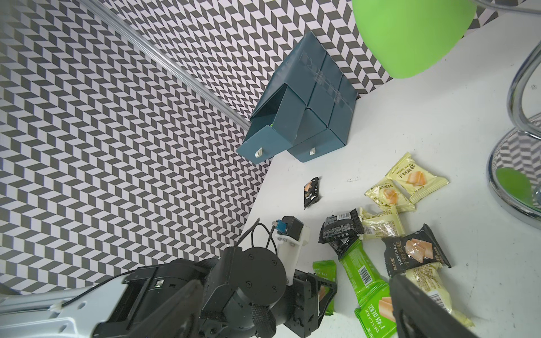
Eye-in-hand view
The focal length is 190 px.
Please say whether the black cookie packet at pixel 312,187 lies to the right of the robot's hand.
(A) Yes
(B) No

(A)

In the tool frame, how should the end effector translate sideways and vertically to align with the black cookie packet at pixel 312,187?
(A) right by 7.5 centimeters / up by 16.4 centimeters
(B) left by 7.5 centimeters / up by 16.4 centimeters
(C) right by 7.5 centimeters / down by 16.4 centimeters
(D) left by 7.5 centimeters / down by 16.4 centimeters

(C)

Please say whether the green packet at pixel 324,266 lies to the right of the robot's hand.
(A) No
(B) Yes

(B)

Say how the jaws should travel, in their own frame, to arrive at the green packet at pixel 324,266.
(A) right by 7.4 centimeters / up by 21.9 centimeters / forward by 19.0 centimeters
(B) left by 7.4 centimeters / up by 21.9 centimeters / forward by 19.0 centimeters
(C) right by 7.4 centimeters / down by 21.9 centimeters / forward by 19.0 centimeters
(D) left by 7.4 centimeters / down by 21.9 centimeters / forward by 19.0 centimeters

(C)

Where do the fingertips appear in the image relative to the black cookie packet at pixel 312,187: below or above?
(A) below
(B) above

(A)

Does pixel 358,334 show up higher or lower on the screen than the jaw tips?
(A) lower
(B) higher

(A)

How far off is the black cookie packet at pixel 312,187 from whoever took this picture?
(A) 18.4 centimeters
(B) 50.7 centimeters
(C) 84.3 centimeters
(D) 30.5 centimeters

(B)

